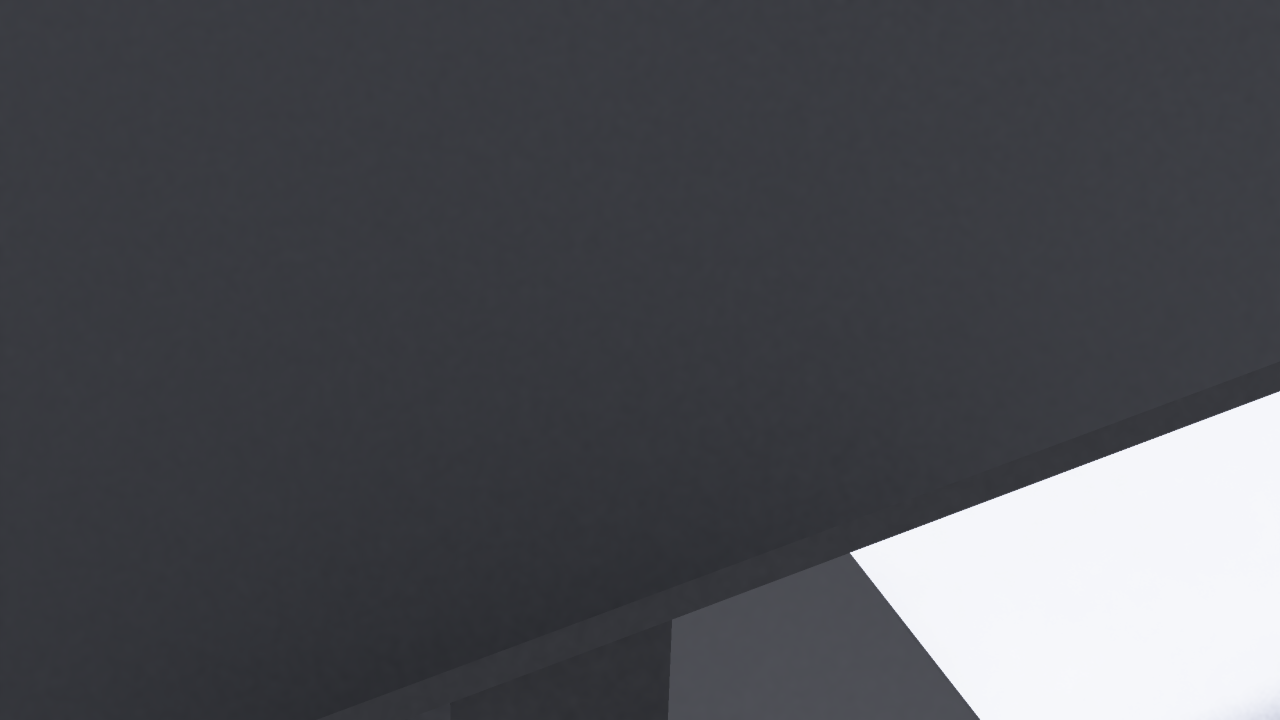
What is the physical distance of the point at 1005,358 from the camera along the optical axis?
800 millimetres

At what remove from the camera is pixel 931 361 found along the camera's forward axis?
78.8cm

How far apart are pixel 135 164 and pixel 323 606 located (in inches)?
5.21

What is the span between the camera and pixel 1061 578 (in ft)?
3.065

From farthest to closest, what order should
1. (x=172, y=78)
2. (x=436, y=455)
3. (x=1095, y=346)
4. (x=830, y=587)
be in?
(x=830, y=587) > (x=1095, y=346) > (x=436, y=455) > (x=172, y=78)

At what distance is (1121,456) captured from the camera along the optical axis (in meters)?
0.967

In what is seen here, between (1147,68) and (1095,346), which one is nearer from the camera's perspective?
(1147,68)

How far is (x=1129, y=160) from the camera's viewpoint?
0.777 meters

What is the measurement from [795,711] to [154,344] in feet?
0.862

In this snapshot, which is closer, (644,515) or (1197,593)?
(644,515)

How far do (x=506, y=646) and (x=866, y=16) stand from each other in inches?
6.39

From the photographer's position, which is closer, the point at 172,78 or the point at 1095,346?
the point at 172,78

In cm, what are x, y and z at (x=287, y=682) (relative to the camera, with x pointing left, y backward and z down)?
(7.2, -75.2, 6.6)

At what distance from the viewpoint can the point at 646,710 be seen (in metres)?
0.835

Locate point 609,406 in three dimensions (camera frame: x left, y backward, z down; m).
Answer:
(0.006, -0.746, 0.009)

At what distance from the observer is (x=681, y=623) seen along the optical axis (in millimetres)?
906

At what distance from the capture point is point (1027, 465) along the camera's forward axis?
830 millimetres

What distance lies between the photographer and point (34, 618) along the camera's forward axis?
0.704 meters

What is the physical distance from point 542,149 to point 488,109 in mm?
18

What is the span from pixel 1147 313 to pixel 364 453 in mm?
194

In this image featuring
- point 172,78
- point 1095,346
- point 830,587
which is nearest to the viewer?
point 172,78

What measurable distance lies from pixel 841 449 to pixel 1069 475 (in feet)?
0.601

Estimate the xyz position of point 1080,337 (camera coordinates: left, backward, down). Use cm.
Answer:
(-9.7, -80.8, -0.5)
